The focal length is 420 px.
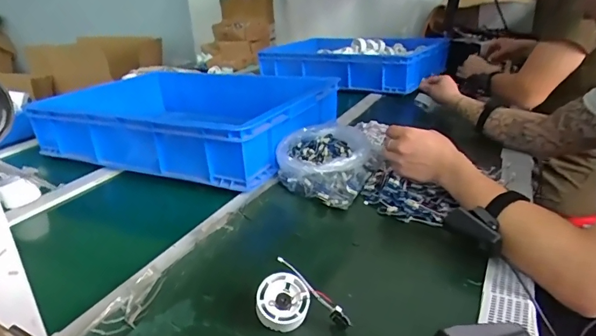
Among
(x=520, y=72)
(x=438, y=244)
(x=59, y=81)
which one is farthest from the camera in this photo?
(x=59, y=81)

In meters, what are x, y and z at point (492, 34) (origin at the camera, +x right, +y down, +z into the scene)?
(0.851, -0.585, 1.825)

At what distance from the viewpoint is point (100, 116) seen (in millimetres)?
838

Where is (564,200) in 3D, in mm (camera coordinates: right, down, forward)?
(702, 86, 1098)

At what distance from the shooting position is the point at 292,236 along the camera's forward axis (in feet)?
1.996

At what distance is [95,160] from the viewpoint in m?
0.875

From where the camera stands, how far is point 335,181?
696 mm

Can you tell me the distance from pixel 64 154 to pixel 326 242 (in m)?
0.656

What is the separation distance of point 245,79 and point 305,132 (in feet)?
1.024

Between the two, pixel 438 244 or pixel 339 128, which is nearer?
pixel 438 244

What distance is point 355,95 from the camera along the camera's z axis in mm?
1453

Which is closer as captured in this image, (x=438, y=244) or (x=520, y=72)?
(x=438, y=244)

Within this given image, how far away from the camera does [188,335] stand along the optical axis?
0.434m

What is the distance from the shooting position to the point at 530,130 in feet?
2.851

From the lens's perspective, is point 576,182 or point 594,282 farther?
point 576,182

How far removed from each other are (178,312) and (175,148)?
37.7cm

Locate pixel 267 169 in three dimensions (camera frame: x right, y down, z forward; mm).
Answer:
(-57, 3, 764)

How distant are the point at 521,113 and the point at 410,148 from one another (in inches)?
15.70

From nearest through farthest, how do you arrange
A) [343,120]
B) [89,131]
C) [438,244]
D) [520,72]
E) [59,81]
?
[438,244]
[89,131]
[520,72]
[343,120]
[59,81]

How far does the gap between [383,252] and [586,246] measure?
22.9cm

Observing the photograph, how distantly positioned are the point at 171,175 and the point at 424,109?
0.704m

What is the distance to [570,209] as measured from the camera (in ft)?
3.615

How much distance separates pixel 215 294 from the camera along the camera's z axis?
0.488 meters
